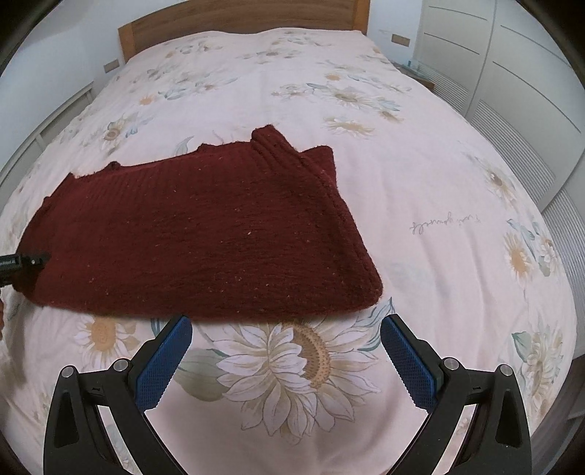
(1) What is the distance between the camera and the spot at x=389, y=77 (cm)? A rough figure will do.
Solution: 60 cm
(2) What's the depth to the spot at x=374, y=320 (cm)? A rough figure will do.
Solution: 18 cm
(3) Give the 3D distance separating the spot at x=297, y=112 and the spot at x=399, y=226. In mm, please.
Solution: 280 mm
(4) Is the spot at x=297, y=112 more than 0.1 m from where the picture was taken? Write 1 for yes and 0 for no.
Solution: 1
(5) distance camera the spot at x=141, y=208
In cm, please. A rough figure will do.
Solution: 21 cm
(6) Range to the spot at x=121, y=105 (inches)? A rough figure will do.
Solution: 20 in
